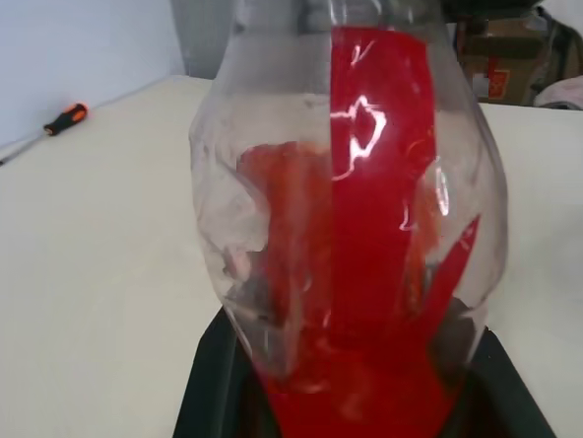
Question: Which sits in front relative to the camera, the surface at (x=70, y=131) or the surface at (x=184, y=60)?
Answer: surface at (x=70, y=131)

Question: How much further away from here is the surface at (x=572, y=61) than the surface at (x=497, y=374)? In centimeters, please. No need to be exact. Digits only.
Answer: 94

Question: Which one is more distant from the lens: the surface at (x=21, y=161) or the surface at (x=175, y=44)?
Answer: surface at (x=175, y=44)

Question: Find the depth of the surface at (x=571, y=69). In centimeters, please. No need to be exact. Digits only.
Answer: 101

